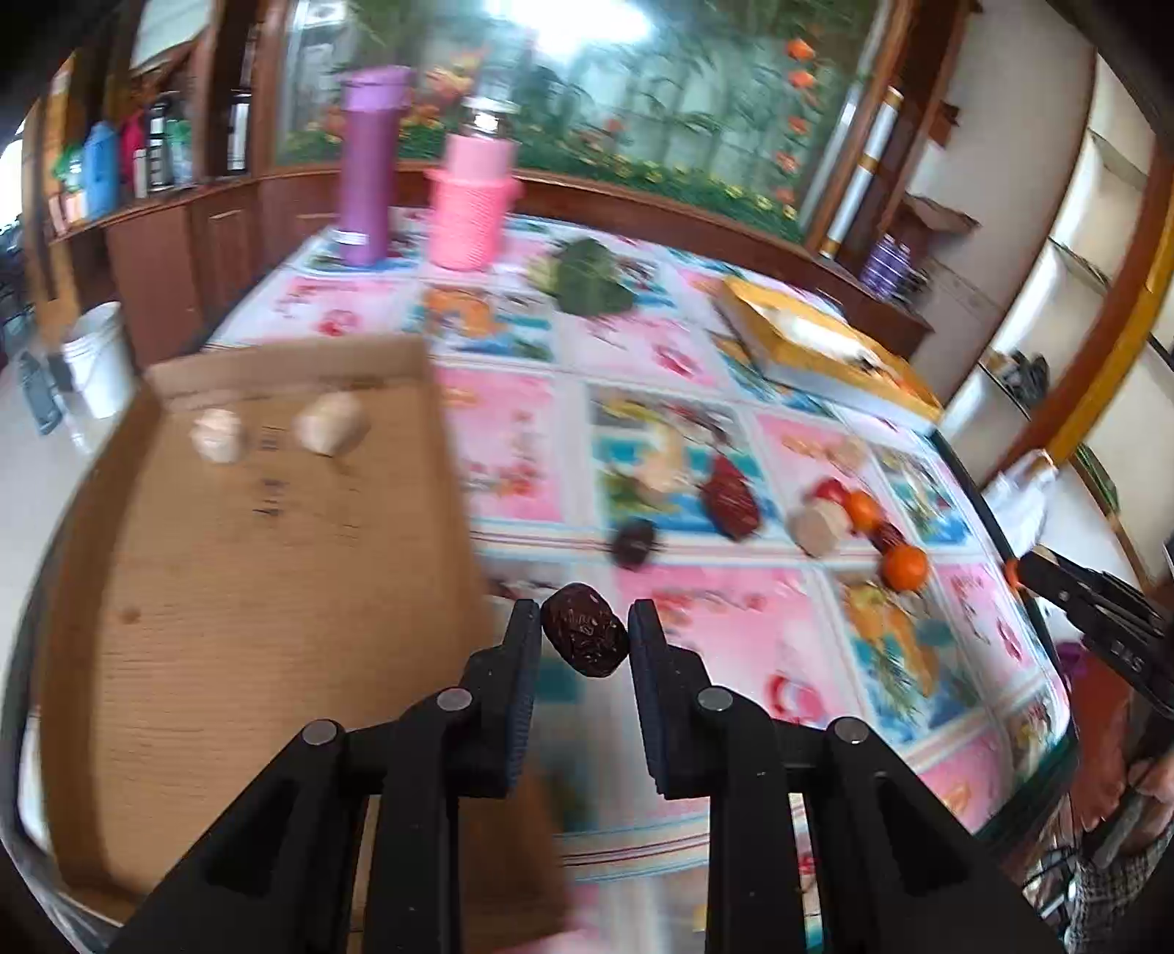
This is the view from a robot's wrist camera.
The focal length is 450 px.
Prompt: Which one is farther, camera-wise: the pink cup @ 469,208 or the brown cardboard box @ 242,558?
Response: the pink cup

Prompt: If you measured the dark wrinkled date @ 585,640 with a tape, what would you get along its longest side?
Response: ~2.8 cm

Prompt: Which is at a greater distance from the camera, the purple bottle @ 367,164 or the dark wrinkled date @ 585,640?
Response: the purple bottle

